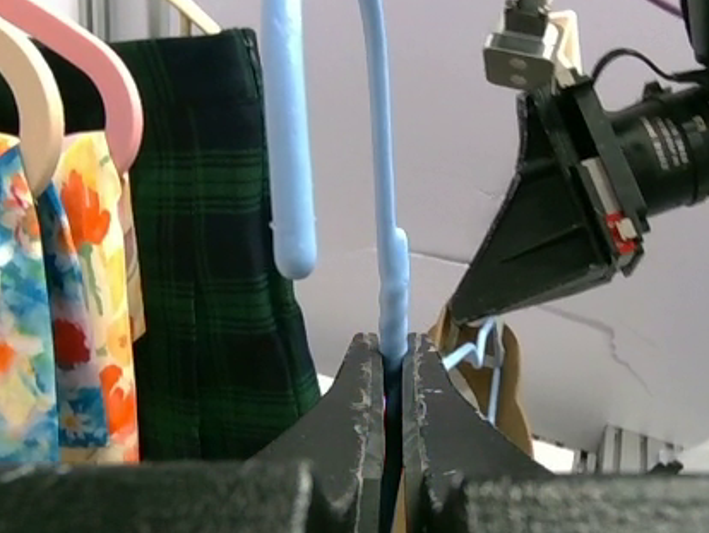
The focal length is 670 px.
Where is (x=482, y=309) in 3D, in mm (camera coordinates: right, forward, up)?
(61, 324, -20)

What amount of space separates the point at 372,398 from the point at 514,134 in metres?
0.69

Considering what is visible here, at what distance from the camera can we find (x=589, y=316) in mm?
779

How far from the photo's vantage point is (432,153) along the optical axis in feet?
2.62

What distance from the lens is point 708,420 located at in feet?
2.50

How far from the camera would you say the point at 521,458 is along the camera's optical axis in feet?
0.28

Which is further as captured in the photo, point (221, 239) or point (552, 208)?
point (221, 239)

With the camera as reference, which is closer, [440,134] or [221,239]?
[221,239]

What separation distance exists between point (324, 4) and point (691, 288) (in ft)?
1.72

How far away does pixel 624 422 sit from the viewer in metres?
0.80

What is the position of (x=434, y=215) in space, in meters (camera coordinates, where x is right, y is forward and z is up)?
(0.096, 0.820, 0.063)

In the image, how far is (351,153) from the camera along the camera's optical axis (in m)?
0.84

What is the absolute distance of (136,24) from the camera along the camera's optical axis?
886 mm

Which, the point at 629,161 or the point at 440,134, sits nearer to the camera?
the point at 629,161

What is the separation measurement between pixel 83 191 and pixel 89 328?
6.5 cm

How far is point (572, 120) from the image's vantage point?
1.018 feet

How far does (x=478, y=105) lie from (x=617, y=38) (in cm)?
16.0
